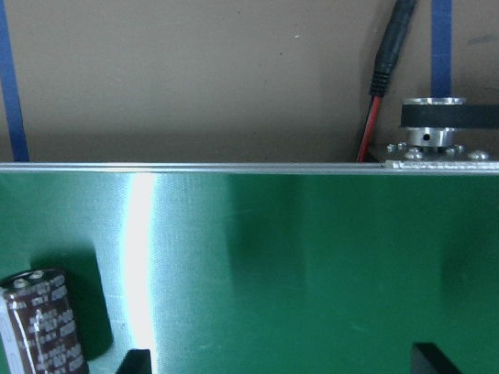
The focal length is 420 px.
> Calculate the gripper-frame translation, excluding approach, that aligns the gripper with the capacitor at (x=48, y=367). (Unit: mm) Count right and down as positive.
[-98, +16]
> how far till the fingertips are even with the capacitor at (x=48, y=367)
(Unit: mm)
22
